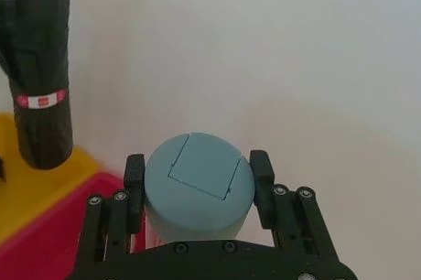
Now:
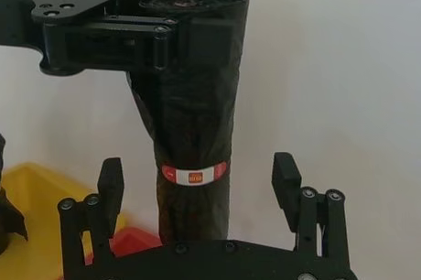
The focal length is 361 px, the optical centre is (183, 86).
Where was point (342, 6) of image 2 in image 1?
[294, 6]
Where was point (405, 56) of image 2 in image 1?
[335, 50]
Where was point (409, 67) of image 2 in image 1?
[337, 58]
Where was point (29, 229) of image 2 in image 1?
[7, 171]
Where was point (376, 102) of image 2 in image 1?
[311, 83]
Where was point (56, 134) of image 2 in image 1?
hidden
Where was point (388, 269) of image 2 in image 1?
hidden
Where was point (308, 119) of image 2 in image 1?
[259, 91]
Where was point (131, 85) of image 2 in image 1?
moved
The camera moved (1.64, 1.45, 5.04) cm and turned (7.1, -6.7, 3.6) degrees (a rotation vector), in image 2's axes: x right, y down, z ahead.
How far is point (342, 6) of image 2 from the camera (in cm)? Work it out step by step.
Same point in image 1: (294, 6)
Lens distortion: small
With the camera's turn undone = (294, 6) rotated by (-7.1, 6.7, -3.6) degrees = (335, 41)
Disparity in y = 41 - 6 = 35 px
Pixels from centre = 41 - 86 = -45 px
Depth = (focal length * move down - pixels from centre * move ahead) / disparity = (361 * 1.45 - (-45) * 5.04) / 35 = (523.45 - (-226.8)) / 35 = 750.25 / 35 = 21.4 cm
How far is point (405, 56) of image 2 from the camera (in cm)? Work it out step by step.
Same point in image 1: (335, 50)
Lens distortion: small
With the camera's turn undone = (335, 50) rotated by (-7.1, 6.7, -3.6) degrees = (385, 83)
Disparity in y = 83 - 56 = 27 px
Pixels from centre = 83 - 86 = -3 px
Depth = (focal length * move down - pixels from centre * move ahead) / disparity = (361 * 1.45 - (-3) * 5.04) / 27 = (523.45 - (-15.12)) / 27 = 538.57 / 27 = 19.9 cm
